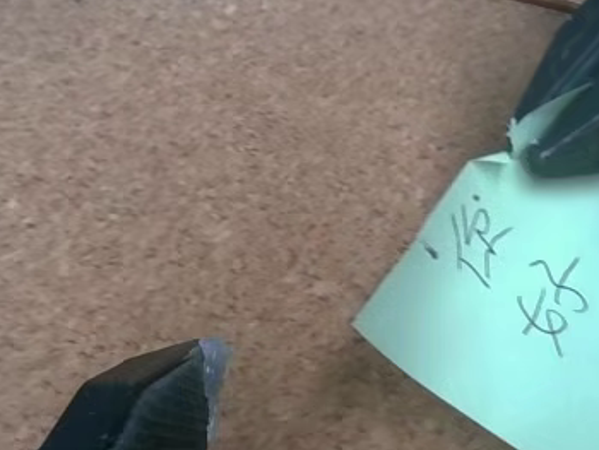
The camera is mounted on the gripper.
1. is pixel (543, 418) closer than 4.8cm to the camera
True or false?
False
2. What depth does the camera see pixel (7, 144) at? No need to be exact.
15cm or so.
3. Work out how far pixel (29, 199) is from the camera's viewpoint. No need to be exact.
I'd say 14cm.
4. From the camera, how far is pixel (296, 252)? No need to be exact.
I'd say 13cm.
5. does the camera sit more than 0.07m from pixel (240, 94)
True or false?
True
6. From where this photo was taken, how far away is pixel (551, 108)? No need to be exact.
Maybe 10cm.
